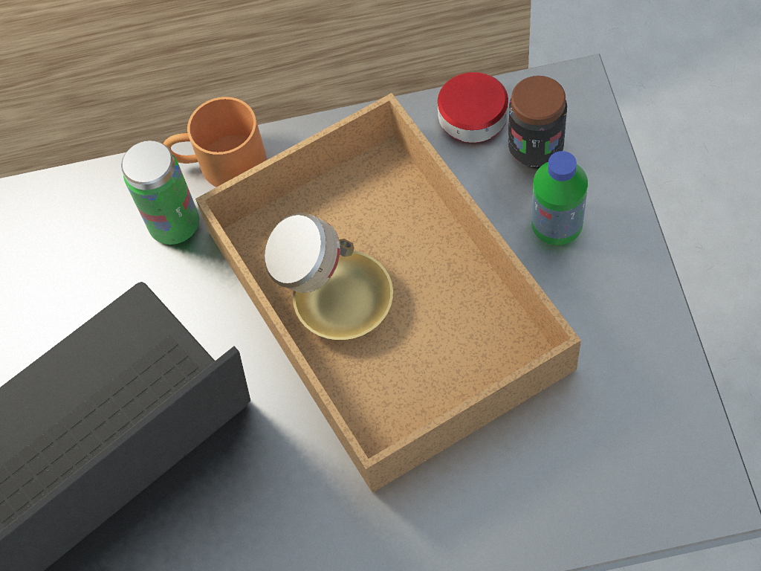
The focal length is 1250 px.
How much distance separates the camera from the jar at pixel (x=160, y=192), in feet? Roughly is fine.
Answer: 4 ft
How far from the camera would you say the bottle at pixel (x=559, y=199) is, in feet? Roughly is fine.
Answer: 4 ft
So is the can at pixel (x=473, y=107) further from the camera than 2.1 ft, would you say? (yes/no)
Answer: yes
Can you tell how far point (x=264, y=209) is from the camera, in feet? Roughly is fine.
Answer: 5 ft
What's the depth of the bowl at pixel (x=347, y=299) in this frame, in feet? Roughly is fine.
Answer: 5 ft
